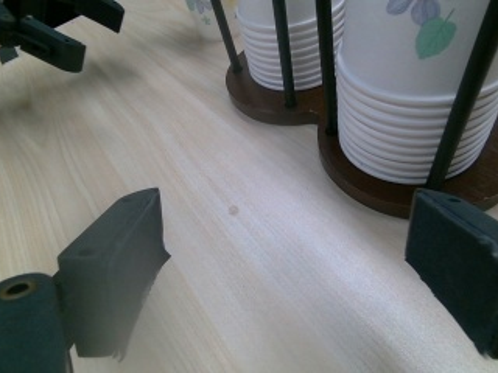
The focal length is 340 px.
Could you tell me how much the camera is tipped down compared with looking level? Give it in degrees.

50

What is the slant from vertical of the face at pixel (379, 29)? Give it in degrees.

4

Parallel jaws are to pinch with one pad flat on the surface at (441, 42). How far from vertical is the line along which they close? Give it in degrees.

82

